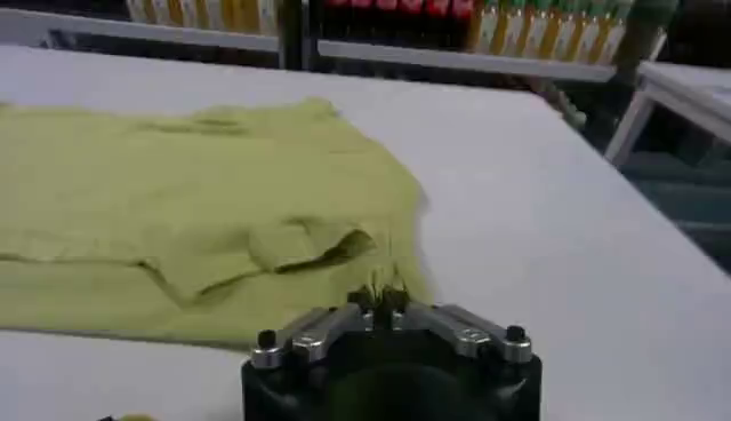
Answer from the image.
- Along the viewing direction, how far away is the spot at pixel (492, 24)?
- 42.0 inches
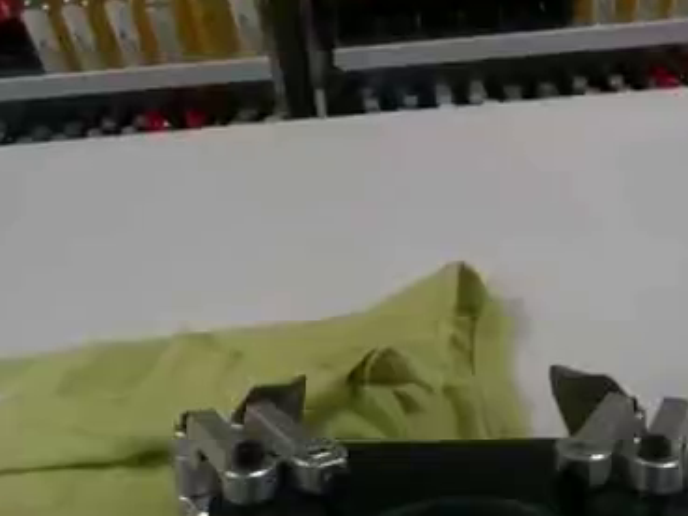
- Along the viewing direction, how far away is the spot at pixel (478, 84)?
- 48.9 inches
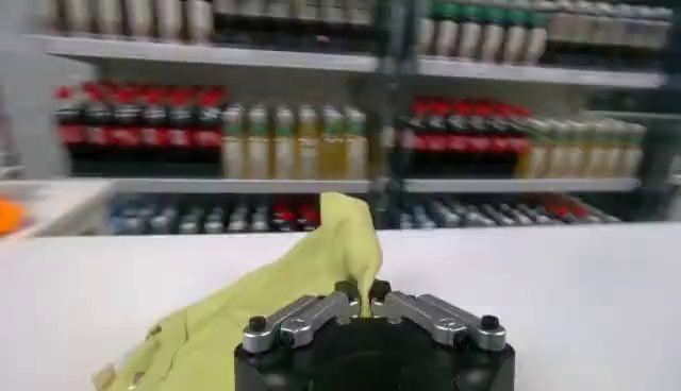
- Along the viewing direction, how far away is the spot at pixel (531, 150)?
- 46.3 inches
